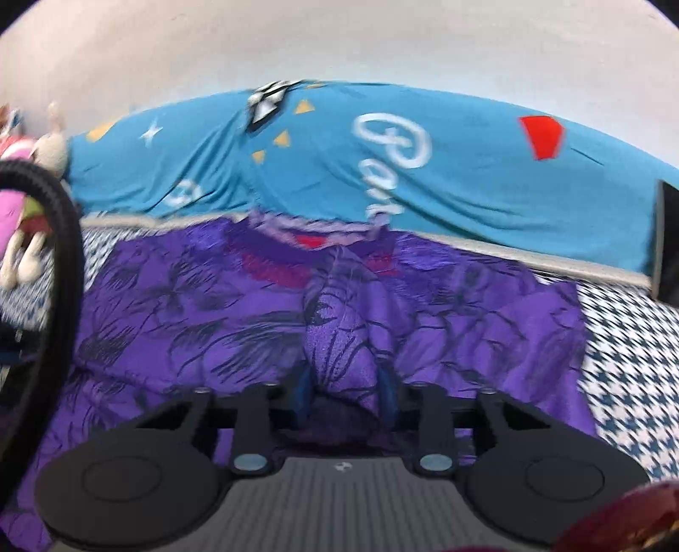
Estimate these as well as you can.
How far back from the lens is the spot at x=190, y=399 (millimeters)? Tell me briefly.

About 81 mm from the camera.

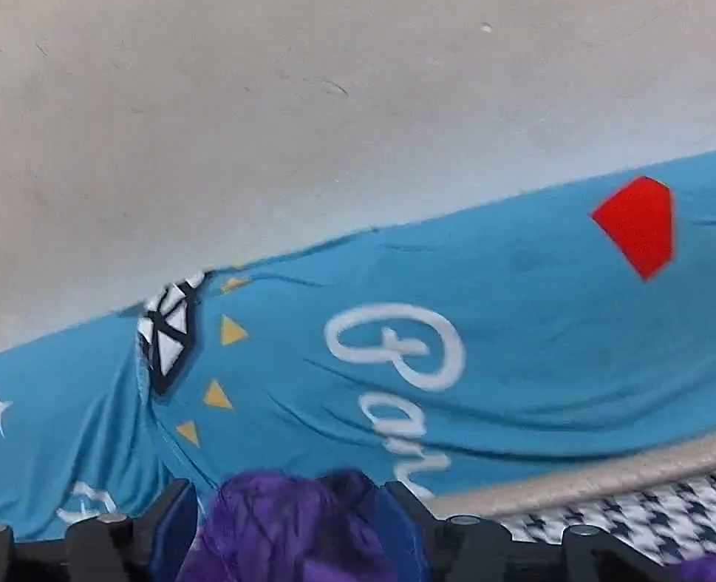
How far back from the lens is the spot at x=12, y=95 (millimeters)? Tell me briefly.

About 424 mm from the camera.

